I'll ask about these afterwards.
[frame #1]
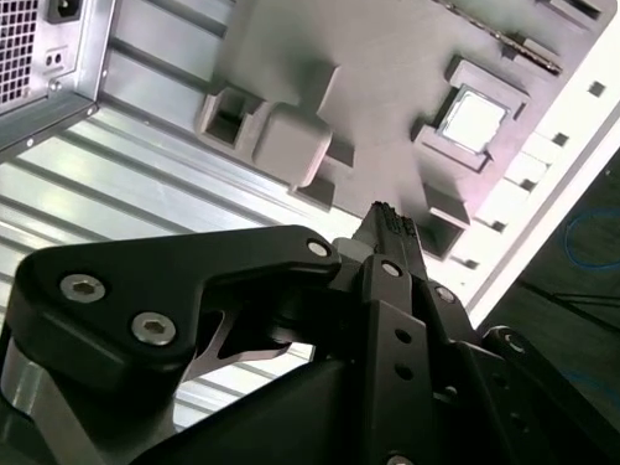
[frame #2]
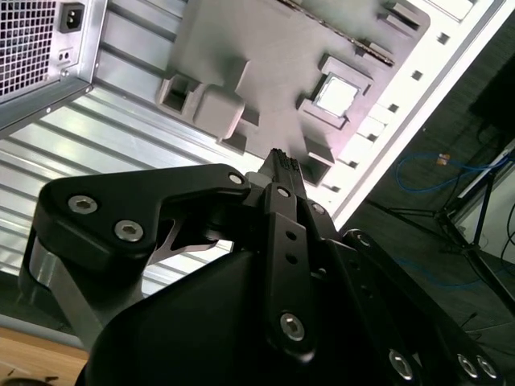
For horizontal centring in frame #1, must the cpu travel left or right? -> left
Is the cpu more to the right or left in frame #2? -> right
